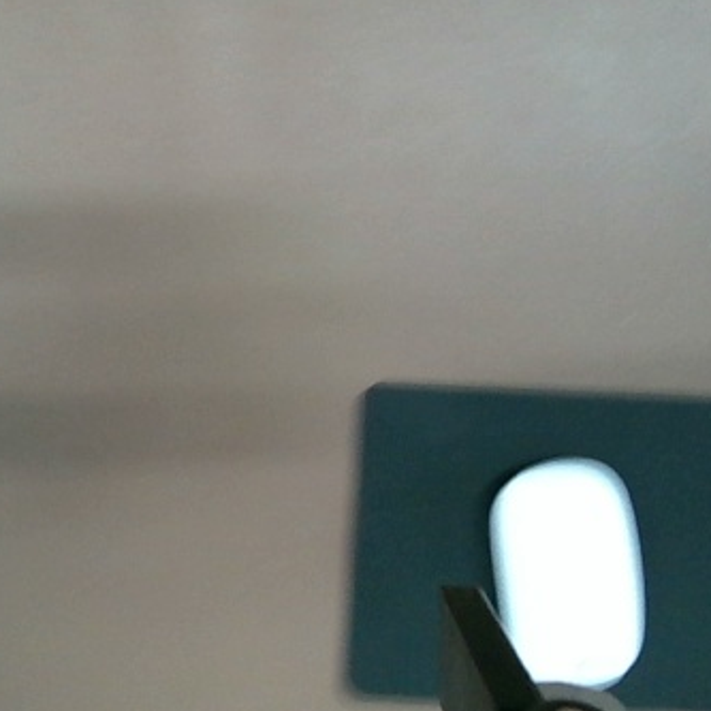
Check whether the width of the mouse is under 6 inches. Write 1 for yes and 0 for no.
1
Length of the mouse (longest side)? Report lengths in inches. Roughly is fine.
around 4 inches
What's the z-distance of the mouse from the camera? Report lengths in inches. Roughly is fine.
Estimated at 14 inches.
